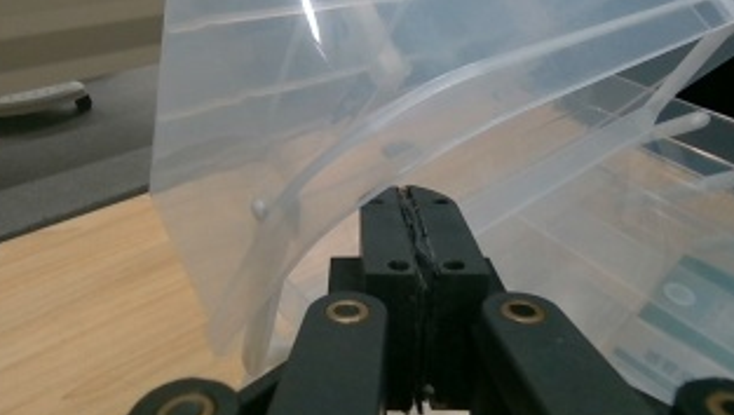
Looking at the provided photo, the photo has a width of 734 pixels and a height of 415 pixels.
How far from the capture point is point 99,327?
363 mm

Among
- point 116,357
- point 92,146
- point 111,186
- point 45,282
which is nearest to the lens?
point 116,357

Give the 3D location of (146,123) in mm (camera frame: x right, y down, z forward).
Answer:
(-764, -292, 1729)

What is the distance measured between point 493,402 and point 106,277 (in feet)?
1.305

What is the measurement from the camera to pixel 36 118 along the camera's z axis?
1.694 meters

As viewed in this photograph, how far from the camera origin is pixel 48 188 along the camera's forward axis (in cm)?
141.1

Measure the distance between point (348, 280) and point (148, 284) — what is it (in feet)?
1.164

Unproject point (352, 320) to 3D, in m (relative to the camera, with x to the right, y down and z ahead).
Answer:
(-0.002, 0.016, 0.072)

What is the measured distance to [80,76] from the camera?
1282mm

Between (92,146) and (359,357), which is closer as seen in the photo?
(359,357)

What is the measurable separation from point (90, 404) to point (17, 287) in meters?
0.133

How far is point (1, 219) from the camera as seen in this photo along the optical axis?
129.9cm

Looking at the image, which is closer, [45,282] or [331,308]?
[331,308]

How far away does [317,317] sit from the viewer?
7.1 centimetres

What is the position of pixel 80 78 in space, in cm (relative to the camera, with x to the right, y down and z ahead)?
(-74.2, -33.4, 128.4)

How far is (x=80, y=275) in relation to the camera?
0.401 metres

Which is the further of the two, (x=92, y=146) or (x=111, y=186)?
(x=92, y=146)

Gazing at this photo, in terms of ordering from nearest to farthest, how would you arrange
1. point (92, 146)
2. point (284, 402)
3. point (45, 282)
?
point (284, 402) → point (45, 282) → point (92, 146)

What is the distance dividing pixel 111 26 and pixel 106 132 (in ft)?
1.613

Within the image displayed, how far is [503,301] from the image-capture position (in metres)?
0.076

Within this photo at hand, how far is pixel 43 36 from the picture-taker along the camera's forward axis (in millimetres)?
1181

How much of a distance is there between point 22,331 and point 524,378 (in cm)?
40.1

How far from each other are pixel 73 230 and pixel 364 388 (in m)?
0.461
